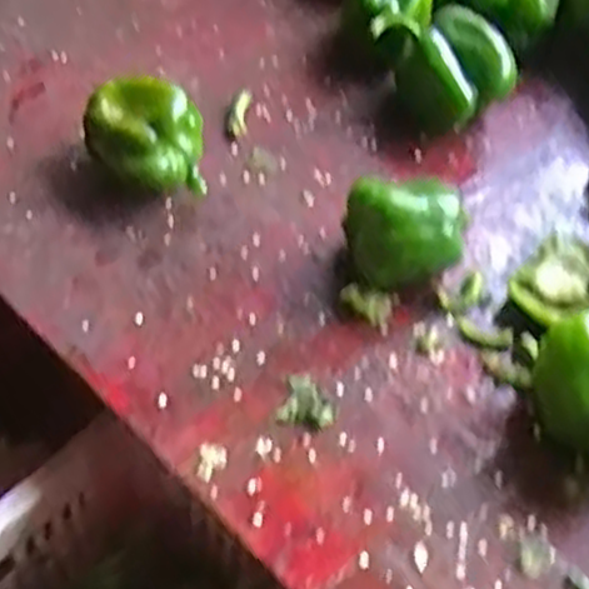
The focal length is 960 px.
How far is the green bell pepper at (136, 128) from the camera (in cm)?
67.9
